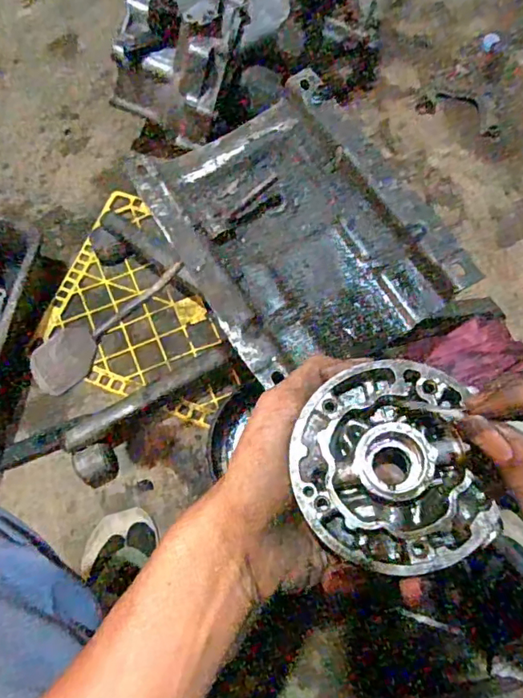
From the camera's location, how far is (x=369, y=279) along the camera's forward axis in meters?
0.40

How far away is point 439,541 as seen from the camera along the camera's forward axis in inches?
9.35

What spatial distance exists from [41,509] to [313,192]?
1.893ft

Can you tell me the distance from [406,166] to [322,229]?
0.56 m

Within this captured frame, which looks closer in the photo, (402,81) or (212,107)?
(212,107)

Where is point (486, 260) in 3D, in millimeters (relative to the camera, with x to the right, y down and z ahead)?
(359, -142, 835)

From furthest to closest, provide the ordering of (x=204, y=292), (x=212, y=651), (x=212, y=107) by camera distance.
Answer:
(x=212, y=107) → (x=204, y=292) → (x=212, y=651)

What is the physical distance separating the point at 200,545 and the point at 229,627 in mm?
43

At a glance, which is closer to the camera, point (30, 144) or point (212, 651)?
point (212, 651)

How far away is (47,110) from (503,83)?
32.15 inches

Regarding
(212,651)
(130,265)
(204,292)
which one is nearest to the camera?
(212,651)

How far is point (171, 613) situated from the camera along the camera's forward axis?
0.24m

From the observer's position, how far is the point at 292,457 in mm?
248

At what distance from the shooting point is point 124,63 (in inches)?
28.72

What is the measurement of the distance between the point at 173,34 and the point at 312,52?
212 millimetres

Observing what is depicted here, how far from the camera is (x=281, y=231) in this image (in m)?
0.41

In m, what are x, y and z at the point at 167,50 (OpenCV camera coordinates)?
(-0.129, -0.409, 0.717)

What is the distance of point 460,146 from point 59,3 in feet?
2.67

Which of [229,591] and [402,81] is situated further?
[402,81]

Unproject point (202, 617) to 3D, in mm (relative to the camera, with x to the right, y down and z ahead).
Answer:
(-27, 125, 243)

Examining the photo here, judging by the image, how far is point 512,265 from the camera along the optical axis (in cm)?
82.2

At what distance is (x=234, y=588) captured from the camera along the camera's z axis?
250 millimetres

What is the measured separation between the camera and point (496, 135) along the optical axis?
2.947 feet
